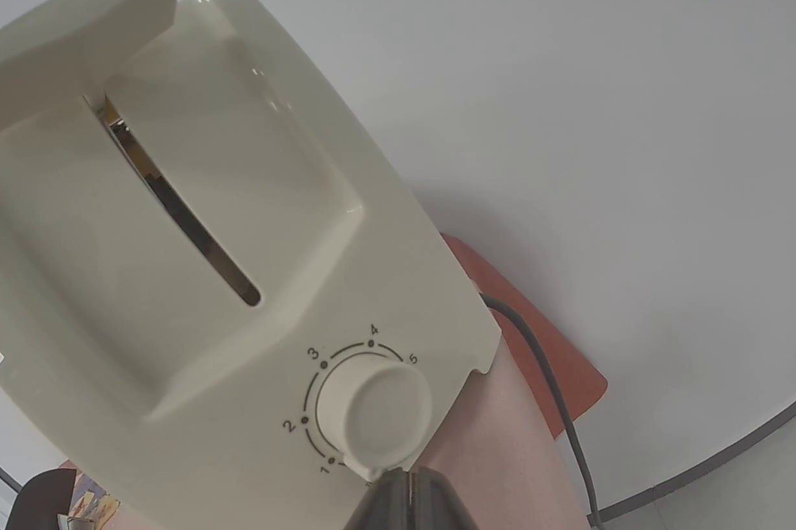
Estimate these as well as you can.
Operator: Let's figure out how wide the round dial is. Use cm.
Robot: 2.9cm
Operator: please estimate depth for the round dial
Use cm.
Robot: 8.0cm
